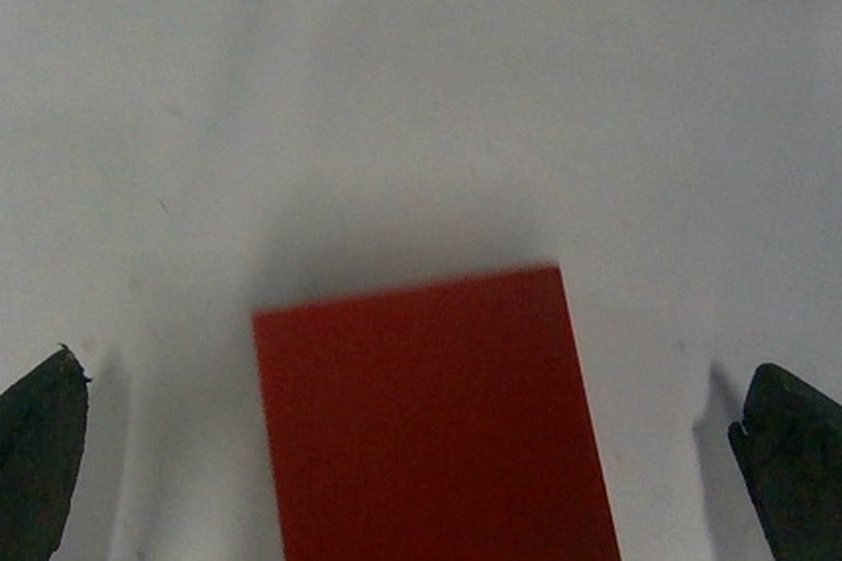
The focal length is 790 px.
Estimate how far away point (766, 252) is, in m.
0.119
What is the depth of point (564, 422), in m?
0.086
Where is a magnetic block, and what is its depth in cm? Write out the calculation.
Position in the image: (436, 448)
Edges: (273, 473), (592, 428)
Apparent size = √((592 - 273)² + (473 - 428)²) = 322 px
Real size ≈ 3.5 cm
Depth = focal length · real size / apparent size = 790 · 3.5 / 322 = 8.6 cm
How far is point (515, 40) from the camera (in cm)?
12.8
